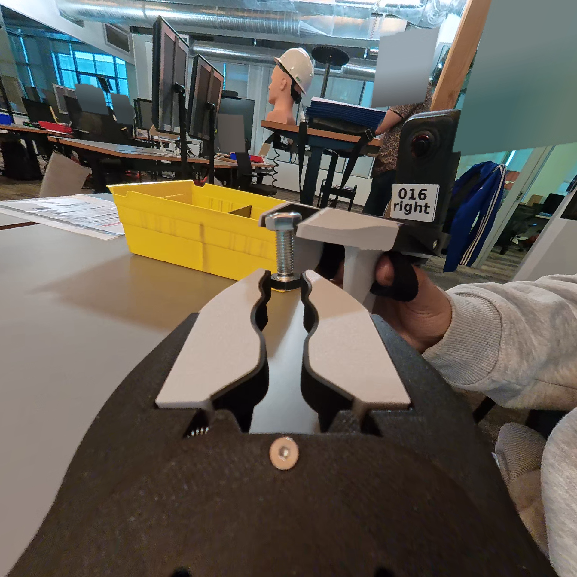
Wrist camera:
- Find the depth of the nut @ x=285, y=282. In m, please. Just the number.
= 0.130
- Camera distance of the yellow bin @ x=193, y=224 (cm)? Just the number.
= 33.9
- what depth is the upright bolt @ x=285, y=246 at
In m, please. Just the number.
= 0.128
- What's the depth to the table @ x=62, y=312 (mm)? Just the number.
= 254
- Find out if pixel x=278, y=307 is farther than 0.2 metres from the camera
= Yes.
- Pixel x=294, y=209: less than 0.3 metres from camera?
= Yes.
